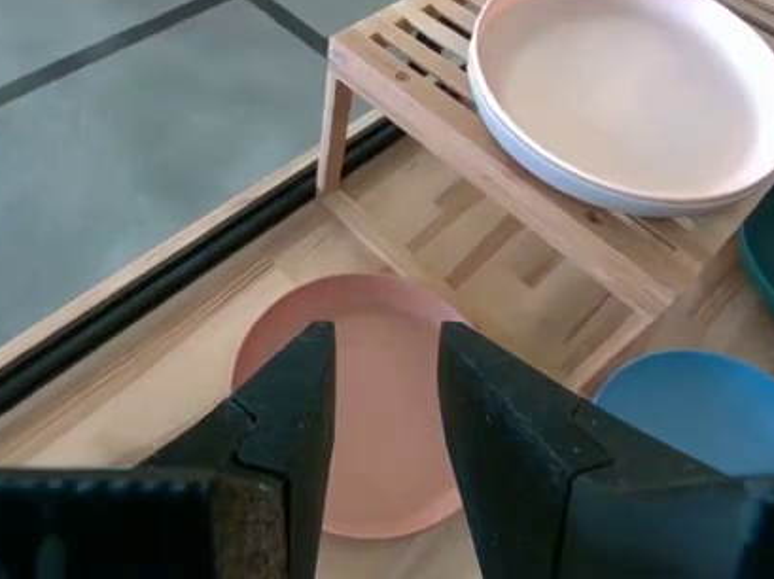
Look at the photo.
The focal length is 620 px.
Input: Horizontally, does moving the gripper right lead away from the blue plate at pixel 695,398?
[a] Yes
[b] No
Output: [b]
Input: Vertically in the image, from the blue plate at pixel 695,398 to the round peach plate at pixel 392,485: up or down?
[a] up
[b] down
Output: [b]
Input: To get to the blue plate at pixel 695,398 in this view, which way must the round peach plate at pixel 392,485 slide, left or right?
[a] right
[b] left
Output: [a]
